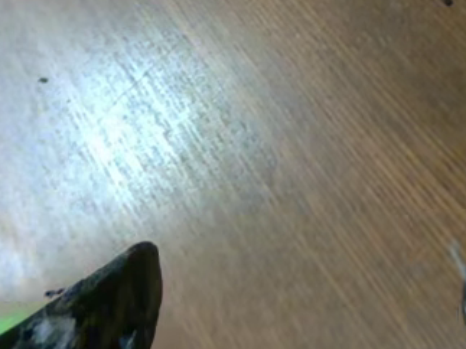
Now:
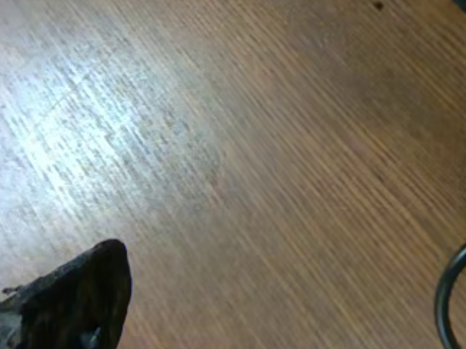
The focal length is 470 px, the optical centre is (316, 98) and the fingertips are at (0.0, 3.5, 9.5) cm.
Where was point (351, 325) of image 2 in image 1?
[411, 341]
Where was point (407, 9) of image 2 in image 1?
out of view
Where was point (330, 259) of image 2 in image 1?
[391, 270]
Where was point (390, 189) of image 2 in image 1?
[456, 198]
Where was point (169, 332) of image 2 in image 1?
[223, 334]
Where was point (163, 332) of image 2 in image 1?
[217, 333]
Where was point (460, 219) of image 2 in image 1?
out of view
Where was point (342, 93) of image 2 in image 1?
[406, 93]
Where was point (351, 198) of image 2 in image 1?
[414, 206]
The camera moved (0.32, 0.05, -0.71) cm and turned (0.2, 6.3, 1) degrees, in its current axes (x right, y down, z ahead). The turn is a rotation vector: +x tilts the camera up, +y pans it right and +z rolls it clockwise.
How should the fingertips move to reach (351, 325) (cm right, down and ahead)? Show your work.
In image 1: (411, 341)
Lens distortion: small
Without the rotation = (411, 341) rotated by (-0.2, -6.3, -1) degrees = (362, 338)
Shift in y = 338 - 325 = 13 px
Pixels from centre = 338 - 98 = 240 px
Depth = (focal length · move down - pixels from centre · move ahead) / shift = (470 · 0.05 - 240 · (-0.71)) / 13 = (23.5 - (-170.4)) / 13 = 193.9 / 13 = 14.9 cm
Right of the camera = (x - centre x) · depth / focal length = (351 - 316) · 14.9 / 470 = 1.1 cm
Down from the camera = (y - centre y) · depth / focal length = (325 - 98) · 14.9 / 470 = 7.2 cm
From the fingertips = (right, down, depth) - fingertips = (1.1, 7.2, 14.9) - (0.0, 3.5, 9.5) = (1.1, 3.7, 5.4) cm
If I closed now, would that point be between the fingertips? no
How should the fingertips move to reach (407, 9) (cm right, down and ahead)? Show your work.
In image 1: out of view, so can't triangulate
Depth ≈ 15.6 cm
Right of the camera = (x - centre x) · depth / focal length = (407 - 316) · 15.6 / 470 = 3.0 cm
Down from the camera = (y - centre y) · depth / focal length = (9 - 98) · 15.6 / 470 = -3.0 cm
From the fingertips = (right, down, depth) - fingertips = (3.0, -3.0, 15.6) - (0.0, 3.5, 9.5) = (3.0, -6.5, 6.1) cm
If I closed now, would that point be between the fingertips? no
